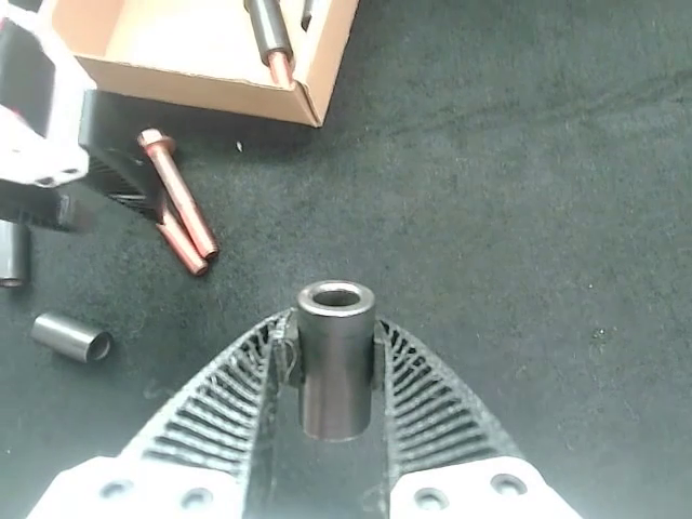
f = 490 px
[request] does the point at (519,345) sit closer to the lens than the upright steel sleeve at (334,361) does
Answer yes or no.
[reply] no
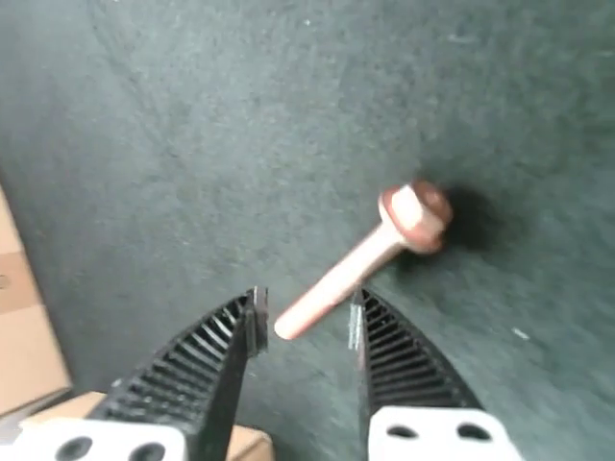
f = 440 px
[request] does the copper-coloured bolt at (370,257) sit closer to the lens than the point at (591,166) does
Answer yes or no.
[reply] no
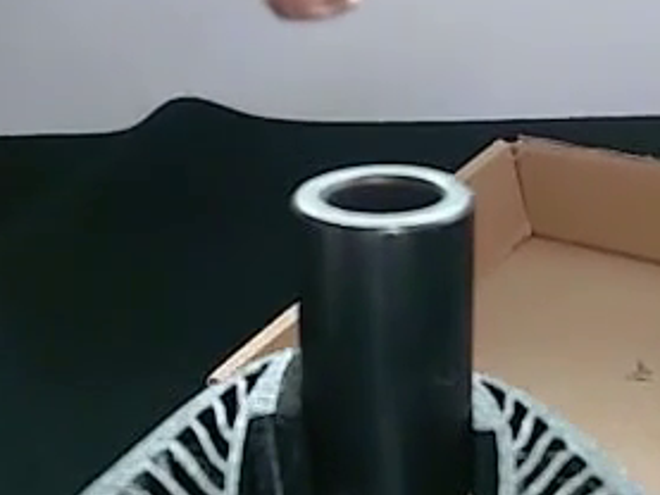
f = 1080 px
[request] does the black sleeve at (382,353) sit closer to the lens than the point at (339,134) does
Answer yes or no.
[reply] yes
